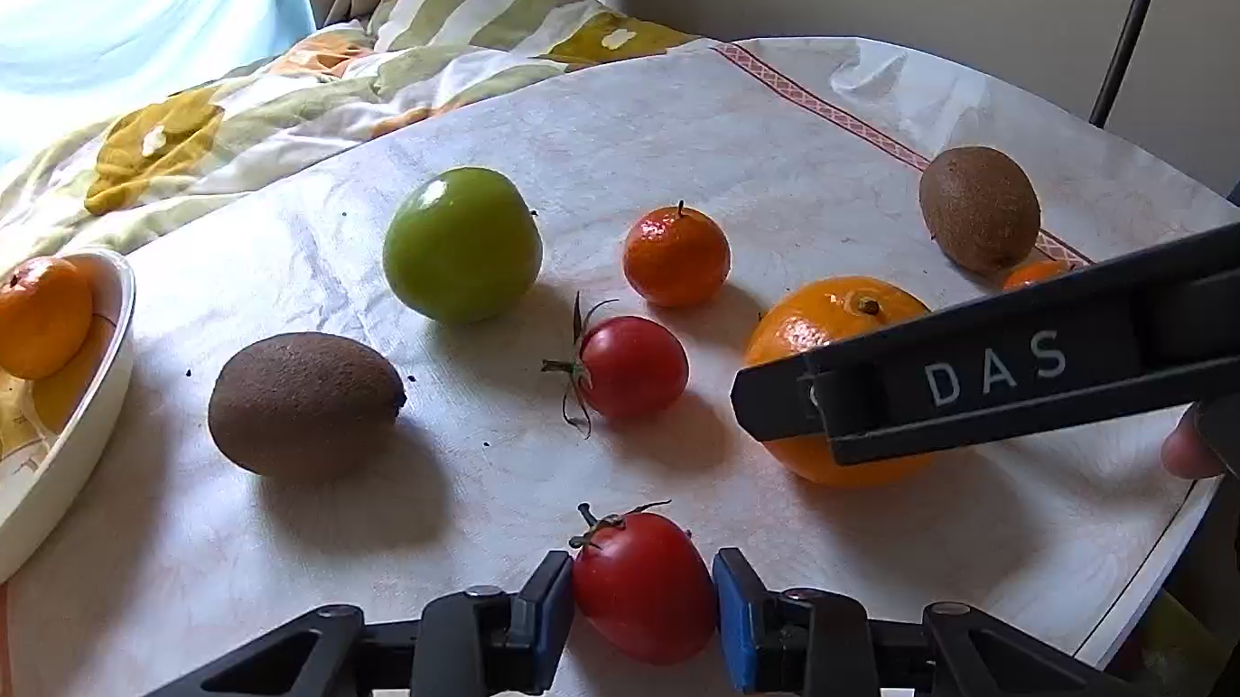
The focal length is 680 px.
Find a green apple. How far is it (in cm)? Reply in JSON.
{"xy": [462, 242], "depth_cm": 20.9}
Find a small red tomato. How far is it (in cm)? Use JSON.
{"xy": [643, 587], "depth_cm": 13.4}
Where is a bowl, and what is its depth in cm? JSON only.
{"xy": [69, 440], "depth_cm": 15.9}
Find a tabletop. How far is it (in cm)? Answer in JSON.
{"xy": [746, 149], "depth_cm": 32.4}
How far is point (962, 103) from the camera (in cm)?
30.5
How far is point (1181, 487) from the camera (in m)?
0.177
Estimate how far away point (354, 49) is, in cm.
97.7
